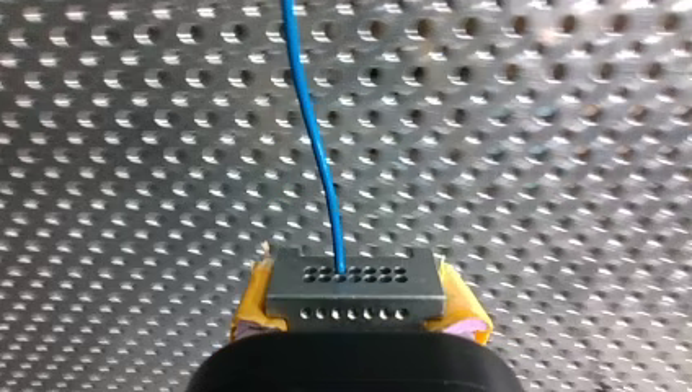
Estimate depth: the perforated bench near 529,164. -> approximately 240 millimeters
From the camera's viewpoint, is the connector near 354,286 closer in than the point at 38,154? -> yep
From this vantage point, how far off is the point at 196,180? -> approximately 260 millimeters
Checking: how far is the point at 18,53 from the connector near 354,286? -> approximately 214 millimeters
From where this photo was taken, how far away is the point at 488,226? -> approximately 262 millimeters
